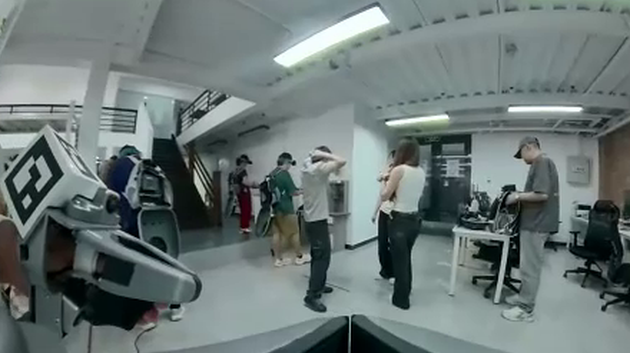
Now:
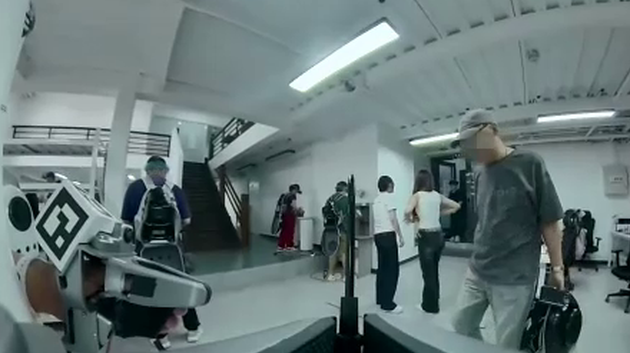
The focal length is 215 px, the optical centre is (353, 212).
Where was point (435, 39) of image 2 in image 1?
[421, 26]
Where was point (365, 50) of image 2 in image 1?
[354, 32]
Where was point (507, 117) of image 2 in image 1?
[480, 105]
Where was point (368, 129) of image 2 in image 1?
[346, 108]
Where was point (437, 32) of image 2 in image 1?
[423, 19]
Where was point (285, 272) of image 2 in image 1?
[258, 249]
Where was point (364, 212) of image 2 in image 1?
[338, 189]
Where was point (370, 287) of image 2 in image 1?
[343, 263]
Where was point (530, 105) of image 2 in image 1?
[503, 94]
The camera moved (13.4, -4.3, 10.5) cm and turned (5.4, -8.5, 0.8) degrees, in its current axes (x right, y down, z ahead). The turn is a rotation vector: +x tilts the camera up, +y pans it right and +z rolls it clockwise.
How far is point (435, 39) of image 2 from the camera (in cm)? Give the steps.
Match in image 1: (421, 26)
Lens distortion: too large to triangulate
Estimated depth ≈ 193.1 cm
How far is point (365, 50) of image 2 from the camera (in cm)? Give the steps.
Match in image 1: (354, 32)
Lens distortion: too large to triangulate
Estimated depth ≈ 172.4 cm
